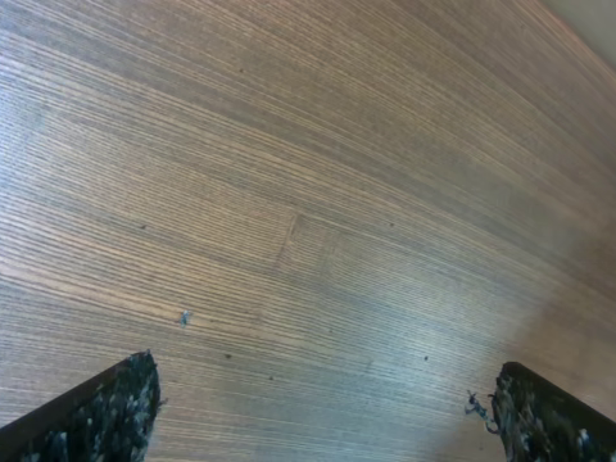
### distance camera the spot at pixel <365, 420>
13.2 inches

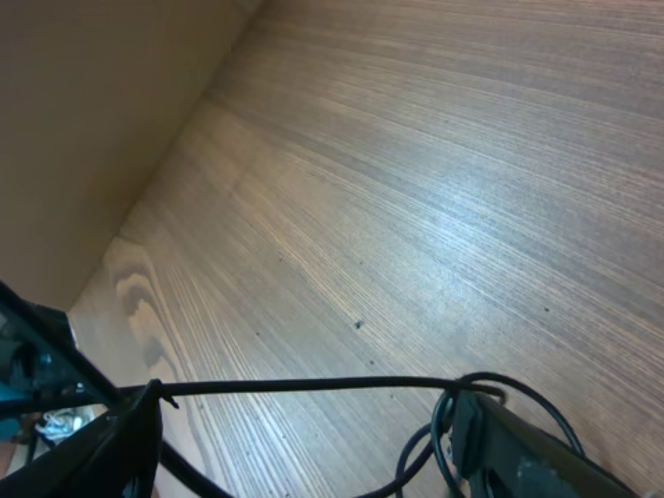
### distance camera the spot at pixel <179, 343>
24.2 inches

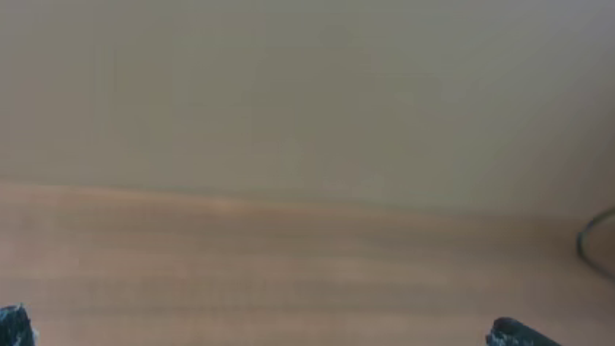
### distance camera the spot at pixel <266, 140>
25.5 inches

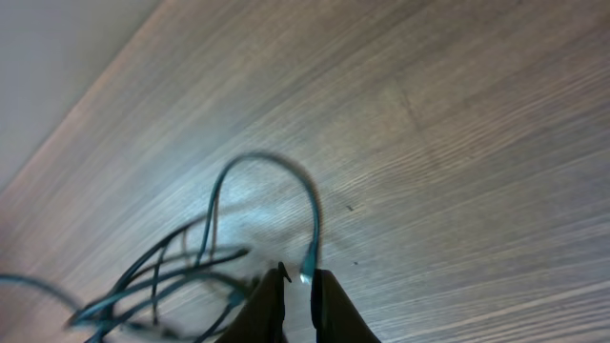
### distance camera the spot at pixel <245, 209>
14.7 inches

